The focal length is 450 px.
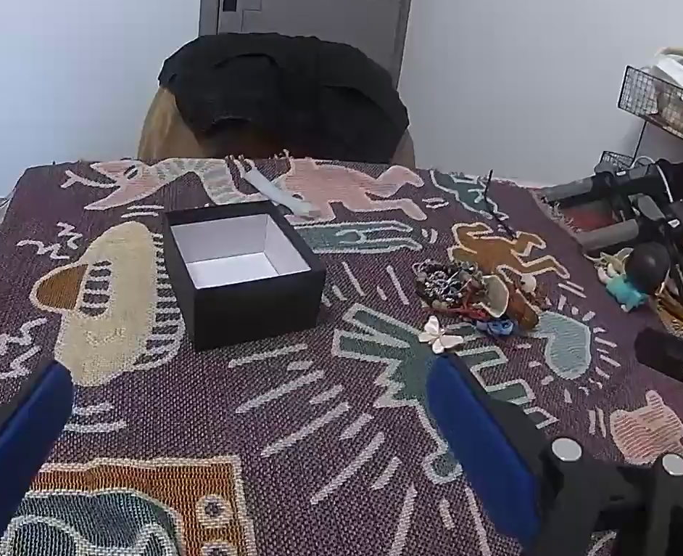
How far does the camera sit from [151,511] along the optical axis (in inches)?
8.22

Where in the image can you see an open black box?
[244,274]

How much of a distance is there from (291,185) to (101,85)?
138.7 cm

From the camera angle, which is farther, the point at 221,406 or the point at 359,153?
the point at 359,153

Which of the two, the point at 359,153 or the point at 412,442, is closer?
the point at 412,442

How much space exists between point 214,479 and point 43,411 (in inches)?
7.40

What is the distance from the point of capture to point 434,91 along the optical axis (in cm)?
165.0

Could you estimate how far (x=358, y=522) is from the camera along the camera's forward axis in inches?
9.53

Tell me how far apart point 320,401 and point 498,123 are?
4.285 ft

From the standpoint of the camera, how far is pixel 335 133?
0.788 meters

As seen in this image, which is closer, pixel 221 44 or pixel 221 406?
pixel 221 406

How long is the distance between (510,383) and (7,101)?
1922 millimetres

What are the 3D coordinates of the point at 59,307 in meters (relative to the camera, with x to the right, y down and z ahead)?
(-0.234, 0.030, 0.320)

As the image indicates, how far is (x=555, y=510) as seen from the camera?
2.43 inches

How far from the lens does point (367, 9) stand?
165.7cm

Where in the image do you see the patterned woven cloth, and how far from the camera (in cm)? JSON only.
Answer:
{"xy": [251, 430], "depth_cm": 28.1}

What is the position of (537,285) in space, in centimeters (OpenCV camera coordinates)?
(23.8, 1.4, 50.1)

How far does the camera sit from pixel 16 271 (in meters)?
0.335

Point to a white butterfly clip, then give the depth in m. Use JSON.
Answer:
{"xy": [440, 334], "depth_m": 0.391}

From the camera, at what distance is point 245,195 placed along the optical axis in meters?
0.549
